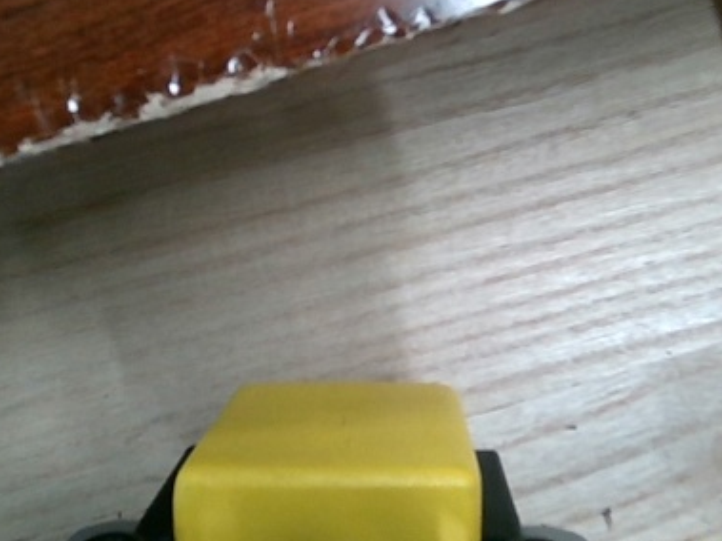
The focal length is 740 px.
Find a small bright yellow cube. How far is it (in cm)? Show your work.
Location: (328, 496)
Edges: (176, 529), (479, 529)
Size in pixels = 479 − 176 = 303 px
Actual size ≈ 4.6 cm
Depth = focal length × actual size ÷ size in pixels = 740 × 4.6 ÷ 303 = 11.2 cm
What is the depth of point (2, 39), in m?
0.10
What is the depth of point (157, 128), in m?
0.19
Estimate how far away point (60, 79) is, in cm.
10.4
